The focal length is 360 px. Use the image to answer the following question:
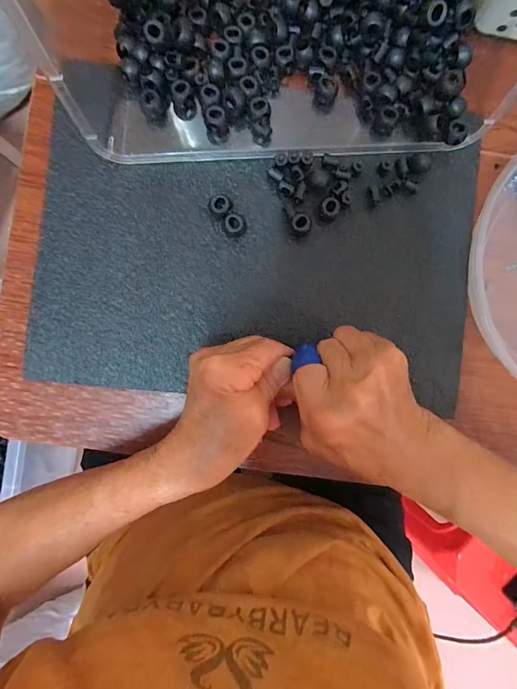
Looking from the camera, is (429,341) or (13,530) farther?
(429,341)

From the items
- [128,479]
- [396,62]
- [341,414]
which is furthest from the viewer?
[396,62]

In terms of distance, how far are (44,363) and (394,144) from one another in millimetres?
322

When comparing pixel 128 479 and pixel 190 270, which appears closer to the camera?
pixel 128 479

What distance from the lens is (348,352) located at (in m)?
0.223

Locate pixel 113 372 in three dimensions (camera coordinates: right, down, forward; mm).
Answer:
(-111, 21, 276)

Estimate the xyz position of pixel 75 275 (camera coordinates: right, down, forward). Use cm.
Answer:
(-14.0, -5.3, 27.4)

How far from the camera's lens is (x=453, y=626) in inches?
30.91

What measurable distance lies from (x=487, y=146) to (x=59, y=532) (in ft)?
1.434

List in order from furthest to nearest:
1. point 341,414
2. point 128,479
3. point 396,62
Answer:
point 396,62 > point 128,479 > point 341,414

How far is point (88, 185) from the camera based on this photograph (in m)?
0.276

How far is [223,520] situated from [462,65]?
0.416 metres

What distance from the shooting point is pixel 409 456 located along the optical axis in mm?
215

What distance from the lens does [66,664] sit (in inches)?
8.43

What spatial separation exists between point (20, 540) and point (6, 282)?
7.44 inches

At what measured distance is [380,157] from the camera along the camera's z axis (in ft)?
0.897

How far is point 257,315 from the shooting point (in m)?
0.282

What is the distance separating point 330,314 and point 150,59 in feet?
0.764

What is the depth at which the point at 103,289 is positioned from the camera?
0.275m

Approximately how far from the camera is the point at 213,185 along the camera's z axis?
278mm

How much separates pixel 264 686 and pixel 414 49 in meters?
0.428

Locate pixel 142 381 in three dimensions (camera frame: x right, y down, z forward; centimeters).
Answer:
(-8.9, 2.8, 27.7)

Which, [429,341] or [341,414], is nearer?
[341,414]
